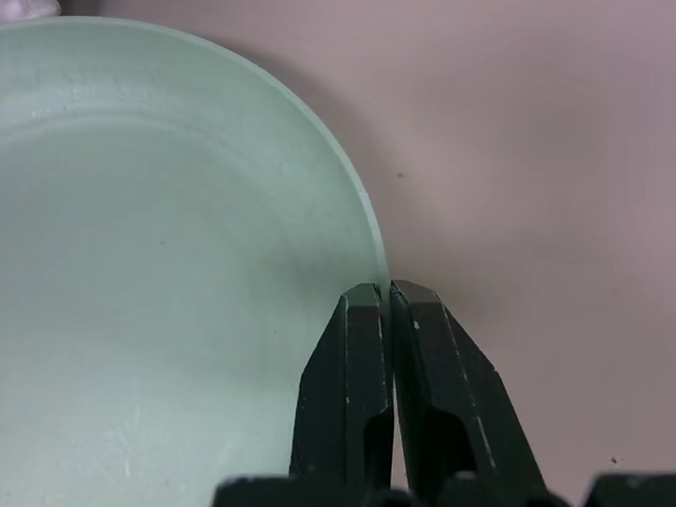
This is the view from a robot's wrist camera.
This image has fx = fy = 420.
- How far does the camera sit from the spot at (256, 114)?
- approximately 0.119 meters
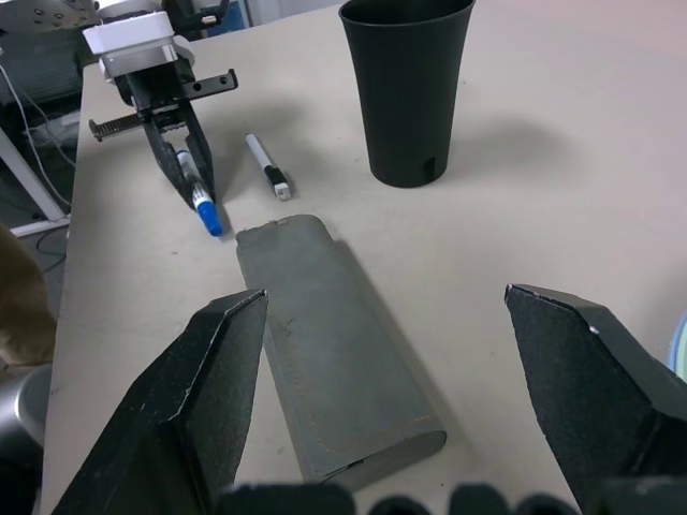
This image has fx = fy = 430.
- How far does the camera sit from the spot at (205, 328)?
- approximately 0.075 meters
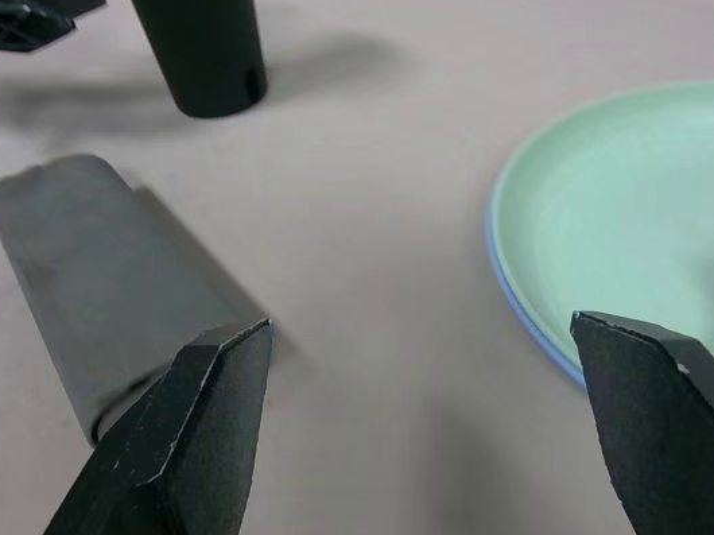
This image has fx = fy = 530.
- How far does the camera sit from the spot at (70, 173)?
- approximately 0.243 meters
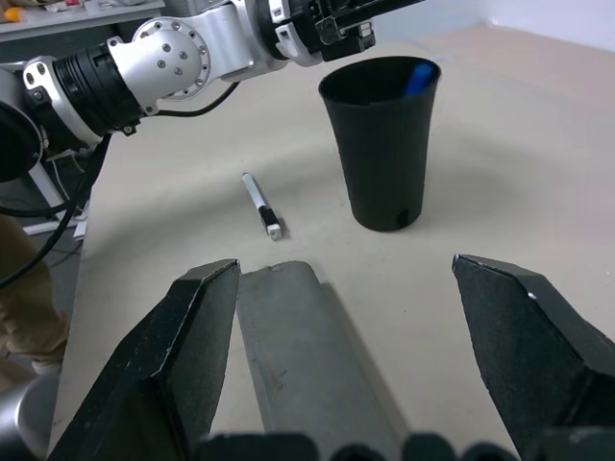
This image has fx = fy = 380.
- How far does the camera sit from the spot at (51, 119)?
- approximately 0.252 meters
